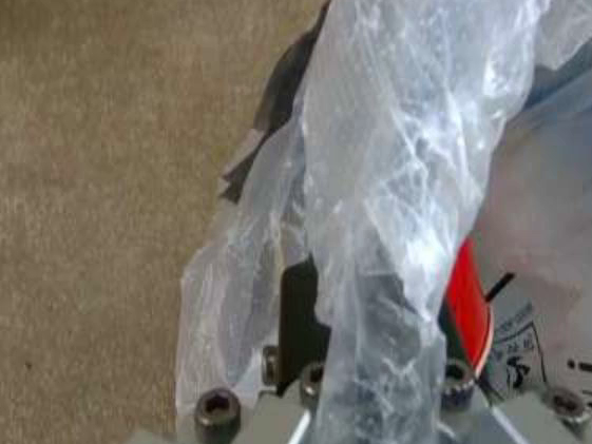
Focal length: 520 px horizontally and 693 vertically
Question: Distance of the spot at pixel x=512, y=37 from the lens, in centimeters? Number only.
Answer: 11.2

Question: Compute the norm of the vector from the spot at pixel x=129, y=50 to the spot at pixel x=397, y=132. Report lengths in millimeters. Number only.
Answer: 494

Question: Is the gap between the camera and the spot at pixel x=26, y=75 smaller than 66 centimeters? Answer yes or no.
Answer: yes

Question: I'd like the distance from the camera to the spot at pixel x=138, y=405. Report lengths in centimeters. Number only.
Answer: 43.9

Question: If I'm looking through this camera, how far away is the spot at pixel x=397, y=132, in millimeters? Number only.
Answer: 106

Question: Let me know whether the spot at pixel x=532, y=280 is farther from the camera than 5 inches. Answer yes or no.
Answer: yes

